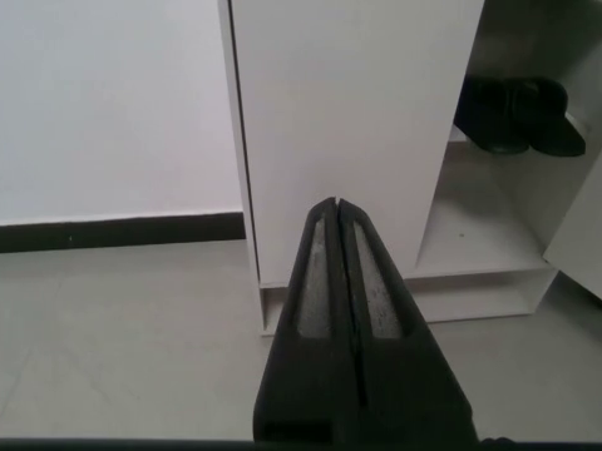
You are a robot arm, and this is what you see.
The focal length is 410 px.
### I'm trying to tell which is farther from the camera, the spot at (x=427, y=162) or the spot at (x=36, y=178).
The spot at (x=36, y=178).

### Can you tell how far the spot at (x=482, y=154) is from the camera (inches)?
~33.2 inches.

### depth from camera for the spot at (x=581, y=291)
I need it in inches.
~30.3 inches.

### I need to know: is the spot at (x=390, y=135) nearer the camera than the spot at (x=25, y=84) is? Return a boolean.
True

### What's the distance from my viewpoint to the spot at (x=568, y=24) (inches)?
~22.6 inches.

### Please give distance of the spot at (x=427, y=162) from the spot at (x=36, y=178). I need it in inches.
~26.7 inches.

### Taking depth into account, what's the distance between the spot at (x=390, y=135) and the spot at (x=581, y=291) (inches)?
~23.0 inches.

